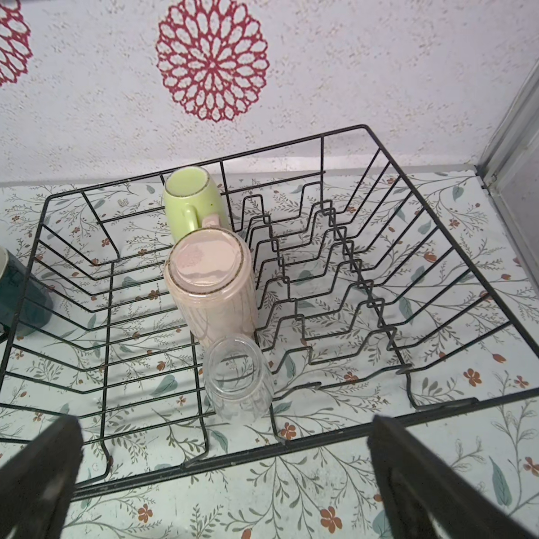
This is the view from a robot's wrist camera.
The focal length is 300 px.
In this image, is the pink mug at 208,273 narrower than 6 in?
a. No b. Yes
b
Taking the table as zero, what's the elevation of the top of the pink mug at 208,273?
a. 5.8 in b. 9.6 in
a
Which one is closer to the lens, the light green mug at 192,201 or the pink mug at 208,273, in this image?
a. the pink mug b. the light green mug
a
